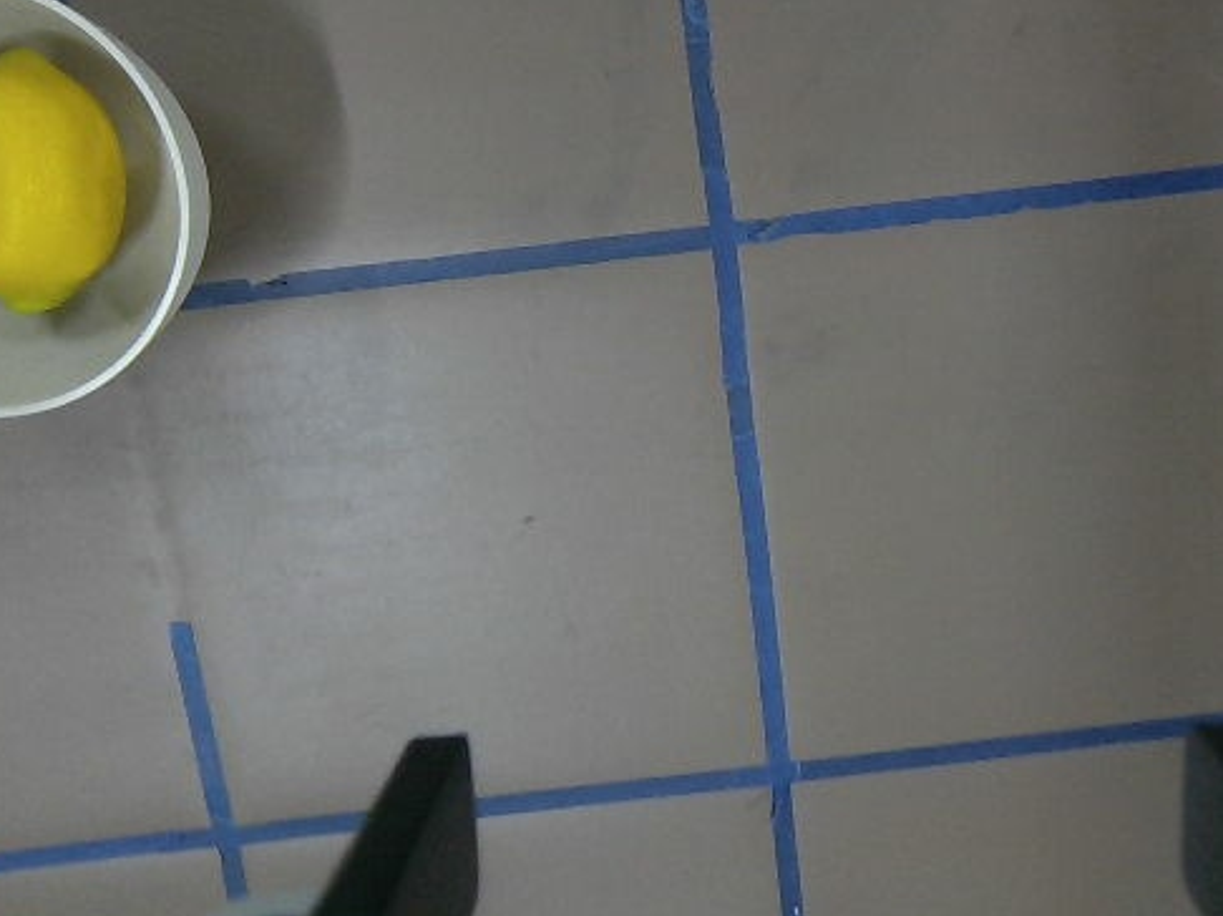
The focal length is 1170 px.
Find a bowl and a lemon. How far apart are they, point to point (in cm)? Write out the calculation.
Bowl: at (1, 361), depth: about 43.5 cm
Lemon: at (21, 147), depth: about 40.2 cm
Difference in the image plane: about 7.9 cm
Depth difference = 43.5 - 40.2 = 3.3 cm
Total distance = sqrt(difference in the image plane^2 + depth difference^2) = sqrt(7.9^2 + 3.3^2) = 8.6 cm
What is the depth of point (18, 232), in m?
0.41
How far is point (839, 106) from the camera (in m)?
0.46
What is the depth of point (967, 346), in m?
0.48
